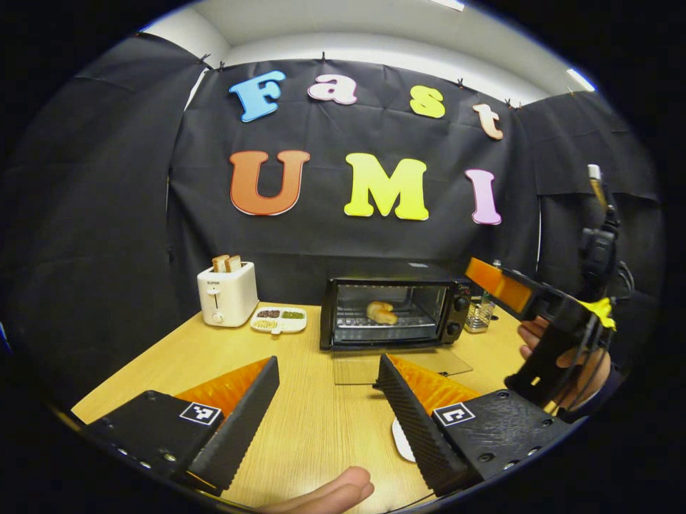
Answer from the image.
* **the point at (231, 422) distance from viewpoint:** 6cm
* **direct distance the point at (231, 422)–the small tray at pixel (279, 319):** 54cm
* **closer to camera (the point at (494, 223) vs the small tray at pixel (279, 319)):** the small tray at pixel (279, 319)
* **more distant: the point at (341, 243) or the point at (224, 335):** the point at (341, 243)
* **camera-nearest of the point at (194, 381) and the point at (475, 397):** the point at (475, 397)
* **the point at (220, 111) depth:** 67cm
